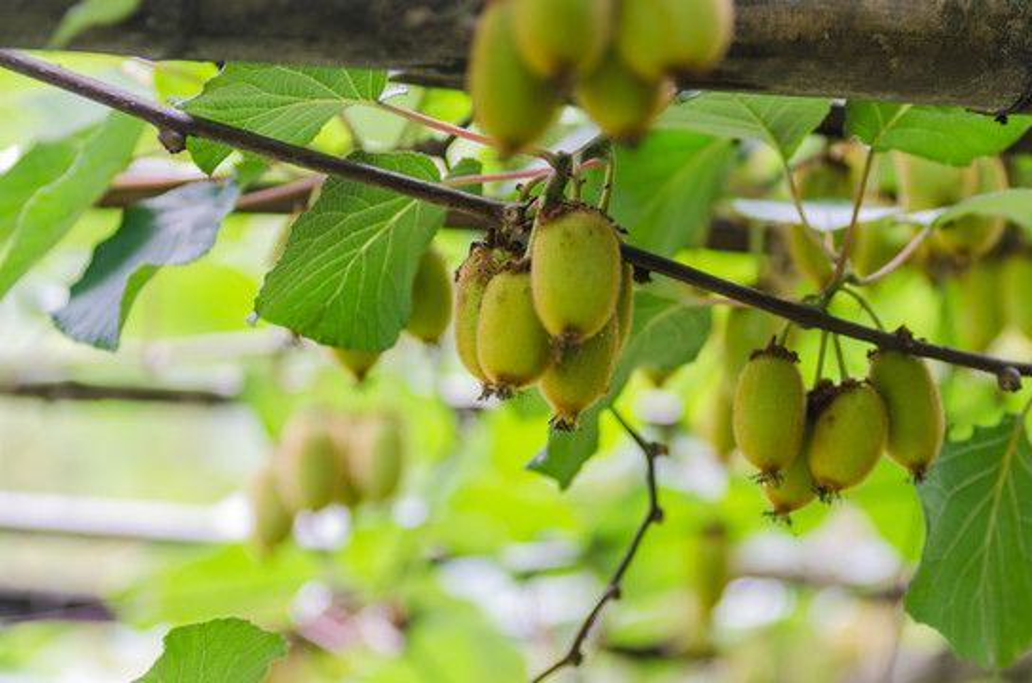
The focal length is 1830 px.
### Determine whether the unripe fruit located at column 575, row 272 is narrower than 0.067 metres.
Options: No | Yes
Yes

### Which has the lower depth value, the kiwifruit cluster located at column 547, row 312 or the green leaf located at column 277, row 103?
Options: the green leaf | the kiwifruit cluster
the kiwifruit cluster

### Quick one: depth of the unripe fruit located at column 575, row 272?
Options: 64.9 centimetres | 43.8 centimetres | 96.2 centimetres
64.9 centimetres

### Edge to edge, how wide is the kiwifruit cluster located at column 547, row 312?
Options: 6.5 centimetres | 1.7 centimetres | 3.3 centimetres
6.5 centimetres

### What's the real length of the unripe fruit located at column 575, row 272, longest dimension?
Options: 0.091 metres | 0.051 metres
0.051 metres

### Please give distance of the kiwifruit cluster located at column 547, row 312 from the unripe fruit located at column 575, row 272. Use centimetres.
1.7 centimetres

